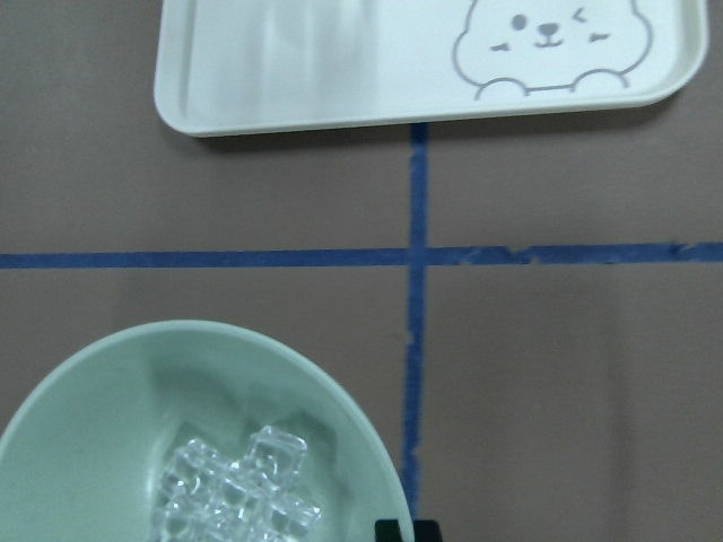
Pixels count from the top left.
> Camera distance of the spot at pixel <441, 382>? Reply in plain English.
27.7 centimetres.
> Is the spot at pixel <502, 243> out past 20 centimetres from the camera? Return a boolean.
true
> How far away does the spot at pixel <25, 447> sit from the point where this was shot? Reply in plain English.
Somewhere near 17.9 centimetres.
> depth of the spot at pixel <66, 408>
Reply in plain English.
The spot at pixel <66, 408> sits about 18.6 centimetres away.
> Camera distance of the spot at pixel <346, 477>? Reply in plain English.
The spot at pixel <346, 477> sits about 20.3 centimetres away.
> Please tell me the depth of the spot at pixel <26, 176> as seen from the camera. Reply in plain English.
It's about 35.6 centimetres away.
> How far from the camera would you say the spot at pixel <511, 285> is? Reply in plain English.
About 27.7 centimetres from the camera.
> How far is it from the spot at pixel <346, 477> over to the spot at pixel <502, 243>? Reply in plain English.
roughly 14.7 centimetres
